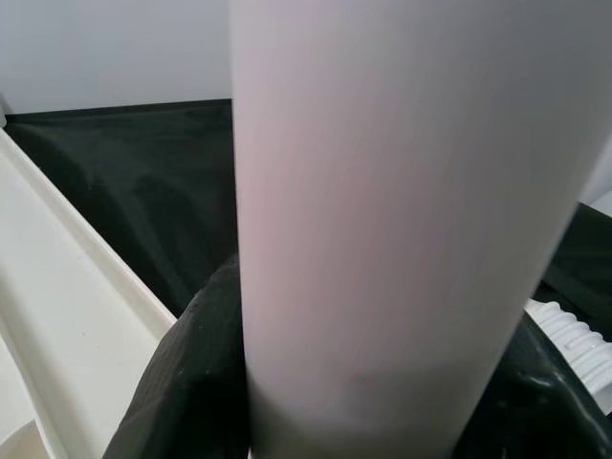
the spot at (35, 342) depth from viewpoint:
17.7 cm
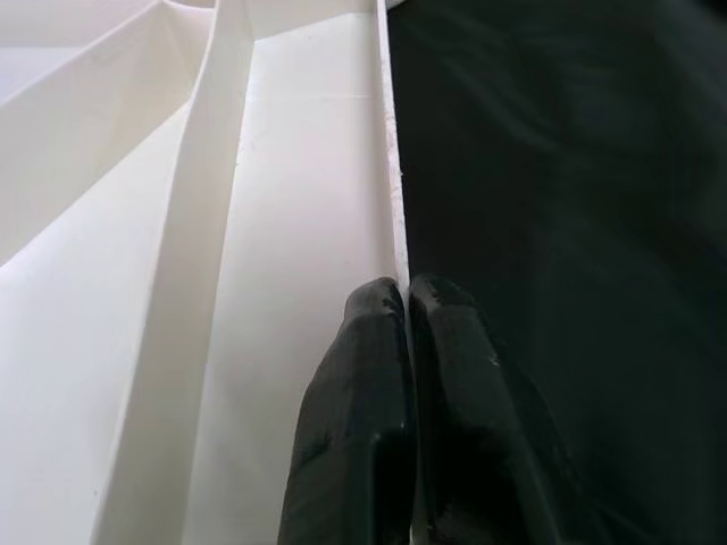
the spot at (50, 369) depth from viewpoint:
13.9 cm
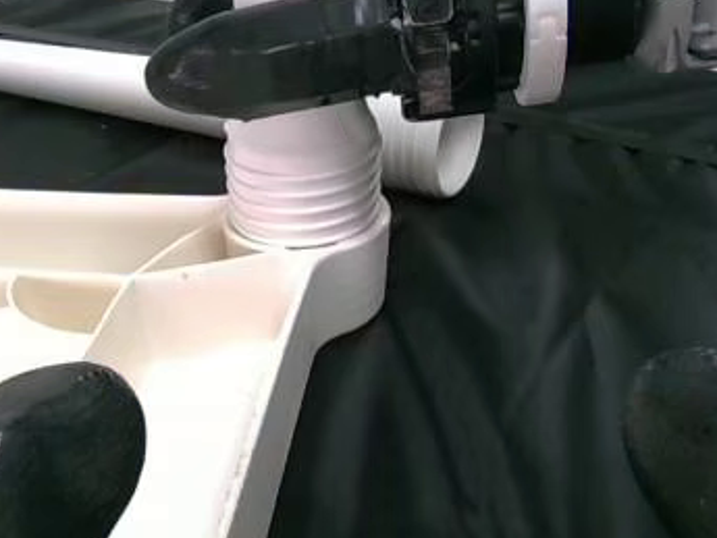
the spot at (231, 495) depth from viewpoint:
16.8 cm
